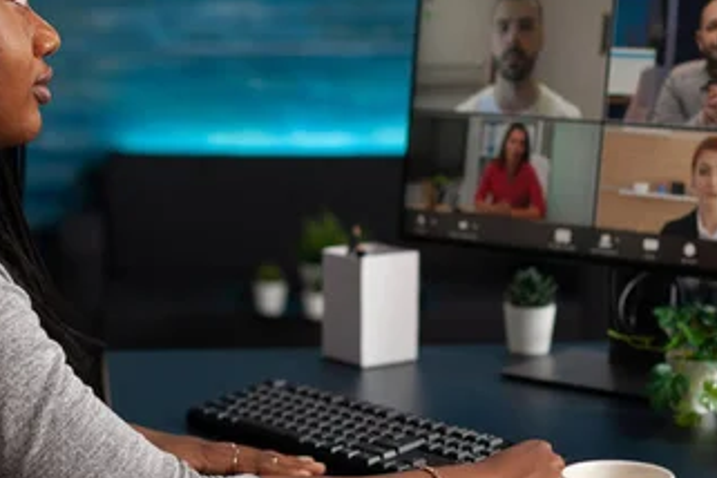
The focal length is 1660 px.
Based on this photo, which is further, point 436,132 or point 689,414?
point 436,132

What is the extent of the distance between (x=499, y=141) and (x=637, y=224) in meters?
0.23

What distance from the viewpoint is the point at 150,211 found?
4823mm

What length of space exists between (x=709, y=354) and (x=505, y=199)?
45cm

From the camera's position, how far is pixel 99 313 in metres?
4.34

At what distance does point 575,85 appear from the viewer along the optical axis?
7.02ft

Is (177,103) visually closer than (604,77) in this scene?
No

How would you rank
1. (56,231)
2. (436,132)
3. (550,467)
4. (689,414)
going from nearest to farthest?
(550,467) < (689,414) < (436,132) < (56,231)

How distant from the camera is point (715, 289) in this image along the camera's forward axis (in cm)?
230

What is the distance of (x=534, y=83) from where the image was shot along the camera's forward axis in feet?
7.15

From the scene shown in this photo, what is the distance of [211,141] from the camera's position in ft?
17.0

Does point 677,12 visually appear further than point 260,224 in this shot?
No

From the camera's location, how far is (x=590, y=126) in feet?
6.98

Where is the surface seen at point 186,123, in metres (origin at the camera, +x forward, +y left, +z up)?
(5.14, 0.53, 0.36)

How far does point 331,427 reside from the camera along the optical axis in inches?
68.3

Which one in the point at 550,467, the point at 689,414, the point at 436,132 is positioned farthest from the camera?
the point at 436,132

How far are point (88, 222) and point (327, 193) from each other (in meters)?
0.76

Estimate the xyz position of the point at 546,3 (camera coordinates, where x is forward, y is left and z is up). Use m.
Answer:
(2.17, -0.24, 0.31)

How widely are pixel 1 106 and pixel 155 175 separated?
3412 mm

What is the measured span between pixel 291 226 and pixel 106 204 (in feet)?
1.80

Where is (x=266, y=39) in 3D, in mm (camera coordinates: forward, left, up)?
(5165, 285, 622)

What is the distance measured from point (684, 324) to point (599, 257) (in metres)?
0.28

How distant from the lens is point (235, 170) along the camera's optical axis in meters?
4.89
